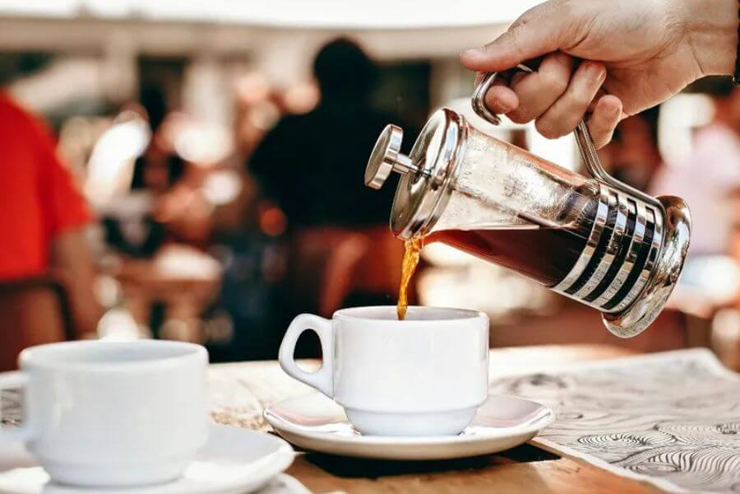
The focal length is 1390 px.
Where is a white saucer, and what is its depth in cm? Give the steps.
Pixel: (343, 440)
Opposite edges: (271, 425), (548, 425)
Apparent span = 548 - 271 = 277 px
Actual span: about 14.4 cm
Distance from the camera = focal length * actual span / apparent span = 1390 * 14.4 / 277 = 72.3 cm
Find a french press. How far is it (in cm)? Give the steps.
Pixel: (538, 216)
Opposite edges: (375, 144), (678, 275)
Apparent span = sqrt((678 - 375)^2 + (275 - 144)^2) = 330 px
Actual span: about 18.0 cm
Distance from the camera = focal length * actual span / apparent span = 1390 * 18.0 / 330 = 75.8 cm
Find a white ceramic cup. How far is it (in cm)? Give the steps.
Pixel: (398, 367)
Opposite edges: (279, 352), (487, 379)
Apparent span = sqrt((487 - 279)^2 + (379 - 352)^2) = 210 px
Actual span: about 10.7 cm
Distance from the camera = focal length * actual span / apparent span = 1390 * 10.7 / 210 = 70.8 cm
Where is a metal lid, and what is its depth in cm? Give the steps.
Pixel: (418, 170)
Opposite edges: (395, 235), (444, 108)
Apparent span = sqrt((444 - 395)^2 + (235 - 108)^2) = 136 px
Actual span: about 7.0 cm
Distance from the camera = focal length * actual span / apparent span = 1390 * 7.0 / 136 = 71.5 cm
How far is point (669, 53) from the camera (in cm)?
96.9
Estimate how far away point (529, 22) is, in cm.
86.6
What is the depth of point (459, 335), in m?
0.71
